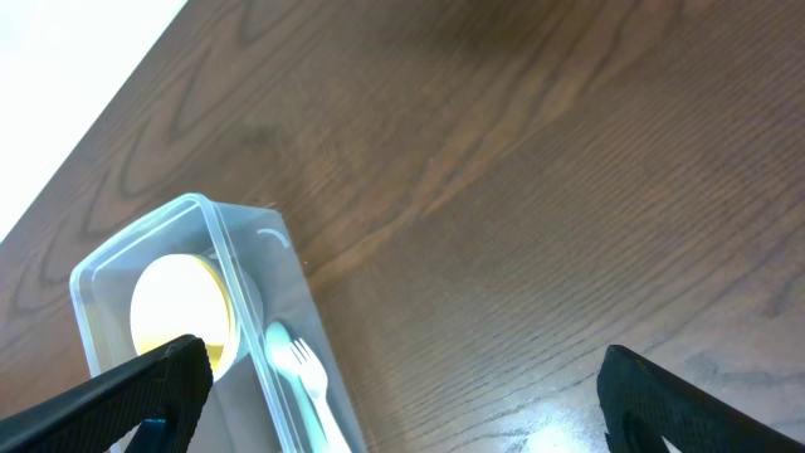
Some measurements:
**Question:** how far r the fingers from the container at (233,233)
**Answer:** About 24.7 cm.

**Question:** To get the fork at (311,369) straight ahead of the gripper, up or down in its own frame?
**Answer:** Down.

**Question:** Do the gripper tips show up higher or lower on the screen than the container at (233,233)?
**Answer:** Lower.

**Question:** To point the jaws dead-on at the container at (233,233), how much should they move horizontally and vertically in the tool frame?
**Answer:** 12.6 cm left, 6.2 cm down.

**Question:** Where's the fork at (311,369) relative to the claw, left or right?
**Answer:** Left.

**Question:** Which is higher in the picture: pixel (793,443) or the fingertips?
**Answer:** The fingertips.

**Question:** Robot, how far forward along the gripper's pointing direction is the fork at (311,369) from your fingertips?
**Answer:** About 21.3 cm.

